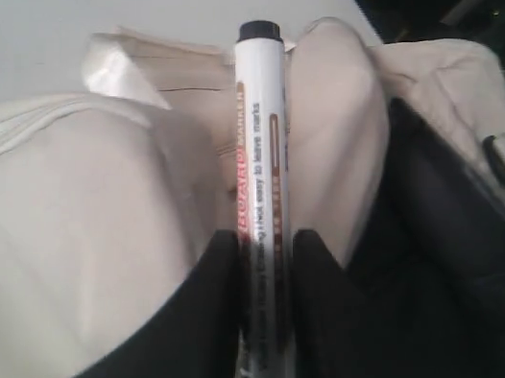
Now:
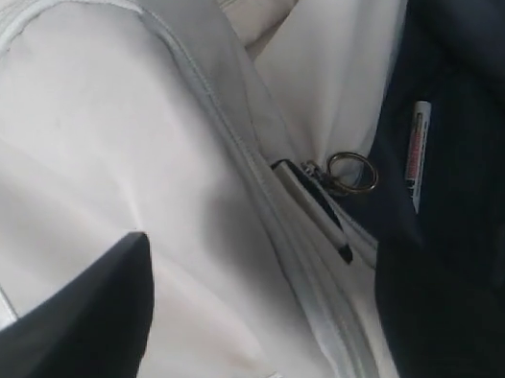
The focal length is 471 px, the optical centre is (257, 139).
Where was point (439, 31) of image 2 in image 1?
[409, 217]
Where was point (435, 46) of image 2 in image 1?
[405, 231]
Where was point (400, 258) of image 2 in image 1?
on the gripper
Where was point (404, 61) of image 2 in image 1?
[375, 238]
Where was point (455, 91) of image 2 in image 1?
[420, 277]
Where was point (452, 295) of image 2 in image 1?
on the gripper
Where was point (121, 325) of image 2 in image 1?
on the gripper
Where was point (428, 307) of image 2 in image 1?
on the gripper
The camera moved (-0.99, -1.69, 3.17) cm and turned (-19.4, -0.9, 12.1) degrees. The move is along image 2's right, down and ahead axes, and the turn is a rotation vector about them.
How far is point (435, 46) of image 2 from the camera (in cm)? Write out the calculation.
Same point in image 1: (405, 231)
Lens distortion: small
With the camera's turn undone = (405, 231) rotated by (19.4, 0.9, -12.1) degrees = (413, 37)
Parallax in x = 413 - 435 = -22 px
Pixels from centre = 413 - 257 = 156 px
Depth = (focal length × move right - pixels from centre × move ahead) / parallax = (471 × (-0.99) - 156 × 3.17) / (-22) = (-466.29 - 494.52) / (-22) = -960.81 / (-22) = 43.7 cm
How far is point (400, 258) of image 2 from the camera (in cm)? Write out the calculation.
Same point in image 1: it moves with the camera, so can't triangulate
Estimated depth ≈ 10.0 cm
